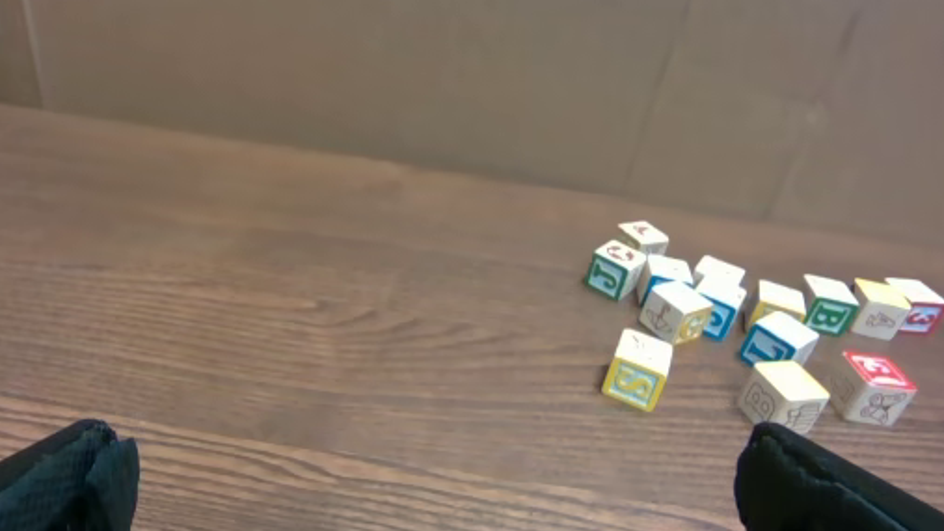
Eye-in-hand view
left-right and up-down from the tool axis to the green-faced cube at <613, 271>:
14.3 cm right, then 14.0 cm down
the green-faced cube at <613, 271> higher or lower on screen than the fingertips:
higher
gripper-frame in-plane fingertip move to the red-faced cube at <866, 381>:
26.5 cm right, then 15.6 cm down
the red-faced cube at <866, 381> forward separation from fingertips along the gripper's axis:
20.9 cm
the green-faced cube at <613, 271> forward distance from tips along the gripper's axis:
31.3 cm
